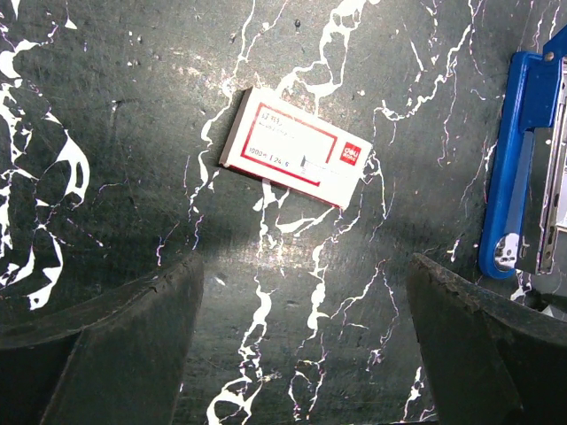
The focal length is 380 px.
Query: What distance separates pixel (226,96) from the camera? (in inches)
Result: 7.3
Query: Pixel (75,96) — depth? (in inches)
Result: 6.6
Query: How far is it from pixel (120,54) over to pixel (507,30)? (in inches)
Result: 8.8
